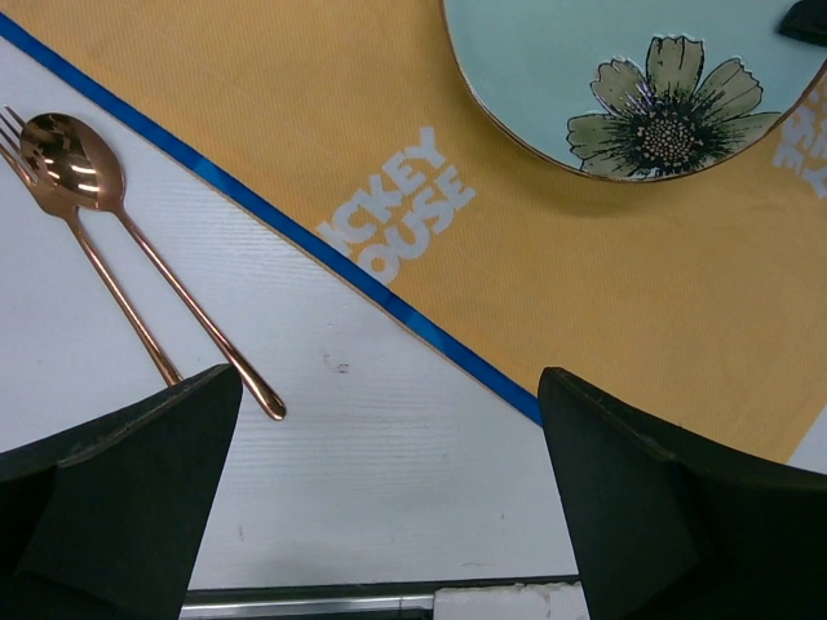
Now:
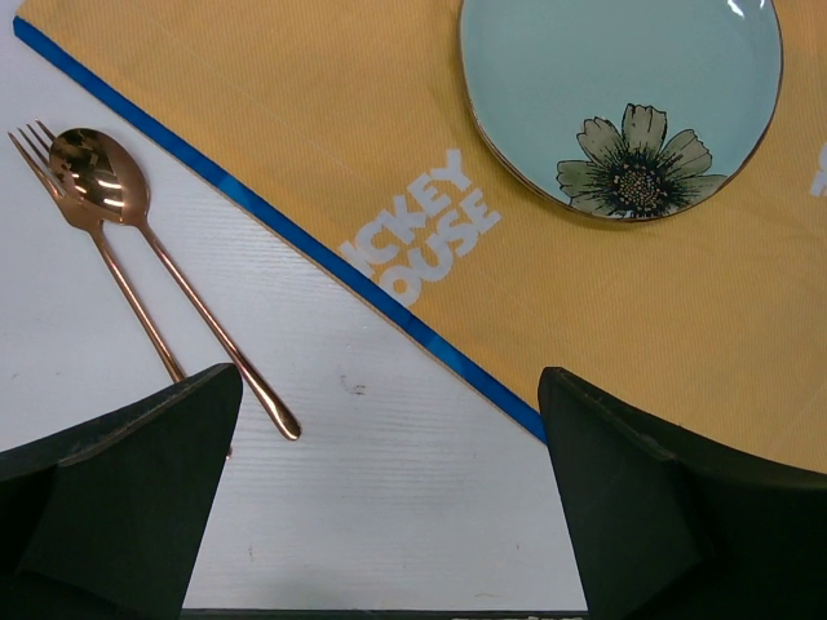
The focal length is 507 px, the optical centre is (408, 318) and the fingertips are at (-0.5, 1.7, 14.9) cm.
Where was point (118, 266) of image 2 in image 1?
[96, 253]
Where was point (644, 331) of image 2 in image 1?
[617, 302]
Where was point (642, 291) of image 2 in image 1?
[615, 263]
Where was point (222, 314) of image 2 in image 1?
[204, 298]
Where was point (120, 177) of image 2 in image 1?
[94, 162]
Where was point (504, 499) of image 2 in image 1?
[488, 470]
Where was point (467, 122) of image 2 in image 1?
[443, 96]
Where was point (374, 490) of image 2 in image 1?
[360, 466]
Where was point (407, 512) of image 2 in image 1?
[394, 486]
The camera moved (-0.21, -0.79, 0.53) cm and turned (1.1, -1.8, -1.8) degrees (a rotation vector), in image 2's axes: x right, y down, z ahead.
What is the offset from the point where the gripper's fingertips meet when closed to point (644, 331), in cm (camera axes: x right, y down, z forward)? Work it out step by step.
In image 1: (617, 302)
Lens distortion: small
Without the rotation = (617, 302) rotated by (-1.1, 1.8, 1.8) degrees = (636, 318)
Parallax in y = 318 - 331 = -13 px
Pixels from centre = 318 - 318 = 0 px
Depth = (focal length × move down - pixels from centre × move ahead) / parallax = (507 × (-0.79) - 0 × 0.53) / (-13) = (-400.53 - 0) / (-13) = -400.53 / (-13) = 30.8 cm
Right of the camera ≈ 14.5 cm
Down from the camera ≈ 0.8 cm
Offset = (right, down, depth) - fingertips = (14.5, 0.8, 30.8) - (-0.5, 1.7, 14.9) = (15.0, -0.9, 15.9) cm
Between the fingers? no
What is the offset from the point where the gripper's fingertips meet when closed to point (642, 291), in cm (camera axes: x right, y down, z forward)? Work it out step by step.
In image 1: (615, 263)
Lens distortion: small
Without the rotation = (615, 263) rotated by (-1.1, 1.8, 1.8) degrees = (635, 279)
Parallax in y = 279 - 291 = -12 px
Pixels from centre = 279 - 318 = -39 px
Depth = (focal length × move down - pixels from centre × move ahead) / parallax = (507 × (-0.79) - (-39) × 0.53) / (-12) = (-400.53 - (-20.67)) / (-12) = -379.86 / (-12) = 31.7 cm
Right of the camera ≈ 14.8 cm
Down from the camera ≈ -1.7 cm
Offset = (right, down, depth) - fingertips = (14.8, -1.7, 31.7) - (-0.5, 1.7, 14.9) = (15.3, -3.4, 16.8) cm
Between the fingers? no
